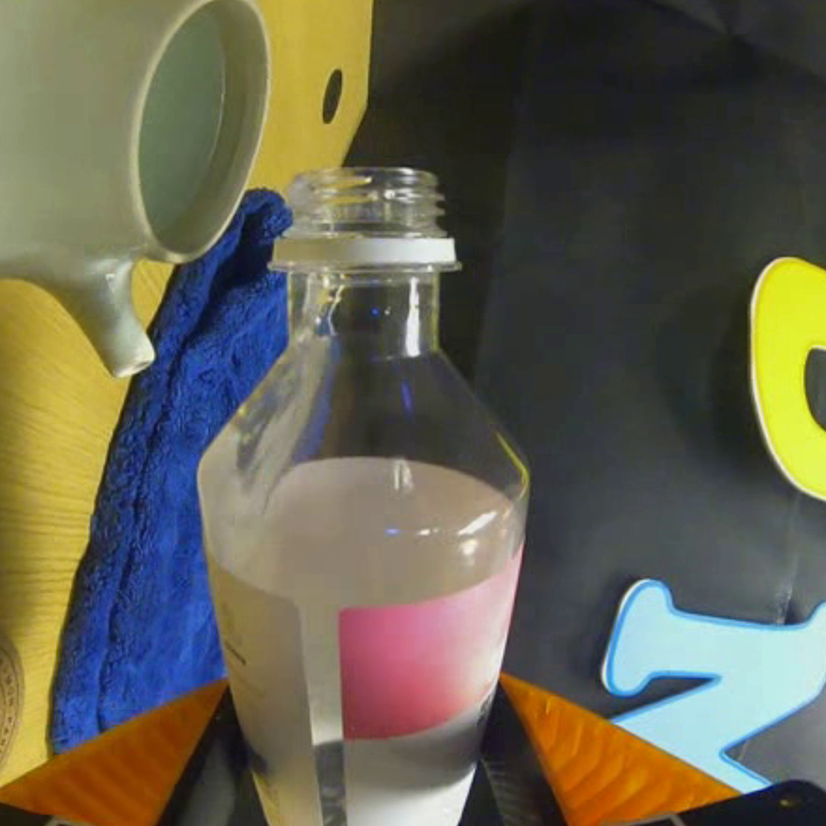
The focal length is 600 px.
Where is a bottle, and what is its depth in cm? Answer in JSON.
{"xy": [359, 472], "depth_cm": 8.5}
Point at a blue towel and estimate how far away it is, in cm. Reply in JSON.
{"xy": [141, 552], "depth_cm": 29.6}
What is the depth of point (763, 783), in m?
0.386
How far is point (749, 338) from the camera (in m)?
0.482
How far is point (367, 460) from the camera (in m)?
0.086
